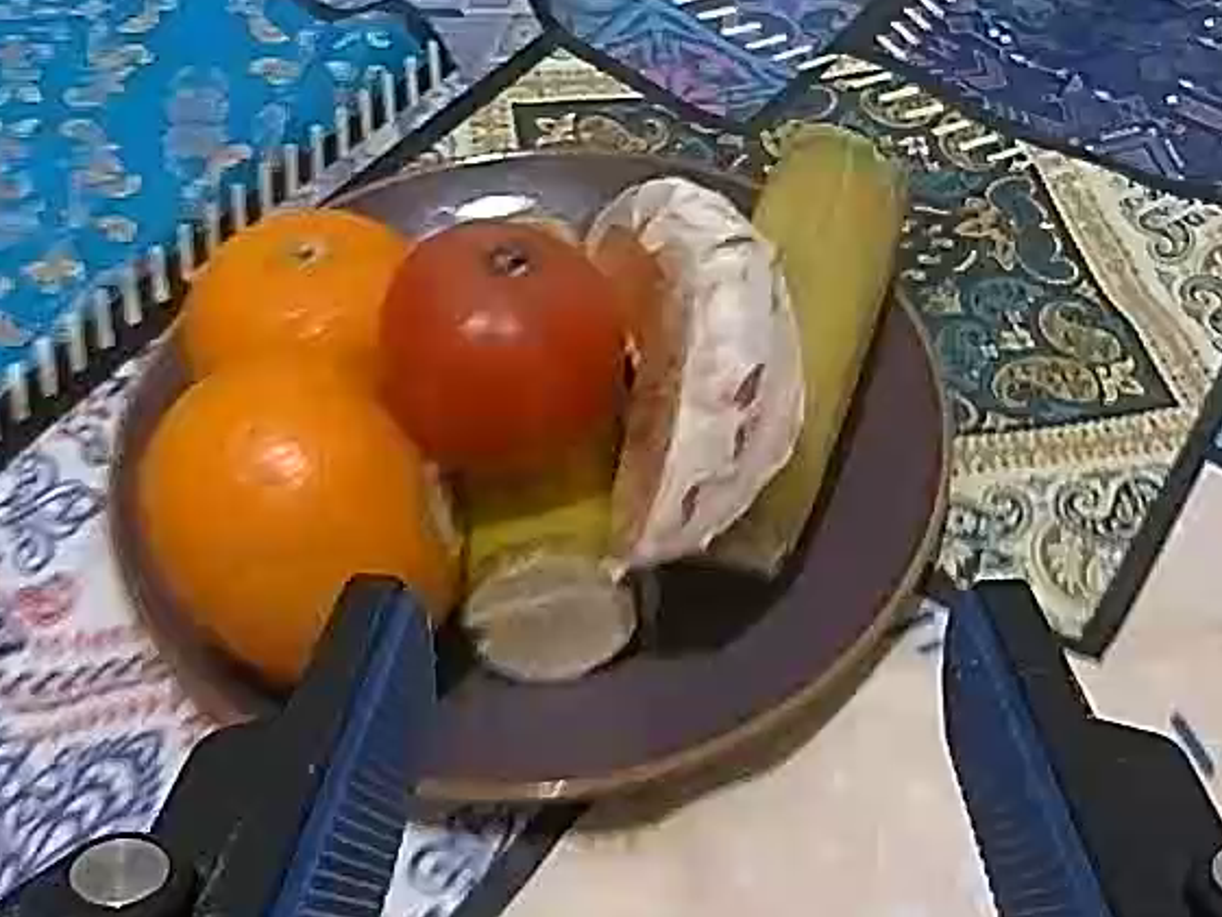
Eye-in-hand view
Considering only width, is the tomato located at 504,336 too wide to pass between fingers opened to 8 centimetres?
no
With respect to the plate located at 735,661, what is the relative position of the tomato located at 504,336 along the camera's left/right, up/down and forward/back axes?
4.3 centimetres to the left, 6.6 centimetres up, 2.0 centimetres back
